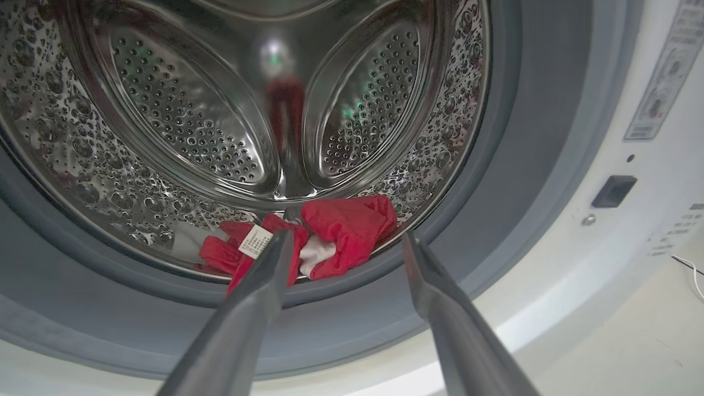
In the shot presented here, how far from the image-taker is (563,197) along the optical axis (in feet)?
0.435

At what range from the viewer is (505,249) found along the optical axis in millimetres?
147

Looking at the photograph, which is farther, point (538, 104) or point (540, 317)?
point (540, 317)

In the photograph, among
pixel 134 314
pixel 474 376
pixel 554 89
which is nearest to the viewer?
pixel 474 376

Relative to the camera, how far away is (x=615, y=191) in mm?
142

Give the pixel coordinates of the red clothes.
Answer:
(347, 225)

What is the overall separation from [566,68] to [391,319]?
0.164 metres

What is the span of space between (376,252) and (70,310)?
0.205 metres

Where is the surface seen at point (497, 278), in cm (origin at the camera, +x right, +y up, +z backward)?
(8.7, -4.9, -16.5)

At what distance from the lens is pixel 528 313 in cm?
19.3

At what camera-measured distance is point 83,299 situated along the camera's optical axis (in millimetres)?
168

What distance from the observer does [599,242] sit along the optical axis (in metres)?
0.162

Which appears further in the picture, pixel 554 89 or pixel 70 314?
pixel 70 314

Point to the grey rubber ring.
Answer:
(498, 165)

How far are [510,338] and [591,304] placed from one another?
60mm

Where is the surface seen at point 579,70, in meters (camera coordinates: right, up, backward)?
(0.083, 0.046, -0.096)

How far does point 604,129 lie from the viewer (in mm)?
115

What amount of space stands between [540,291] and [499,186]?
0.316 ft

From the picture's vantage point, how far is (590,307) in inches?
7.38

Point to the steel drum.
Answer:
(180, 109)
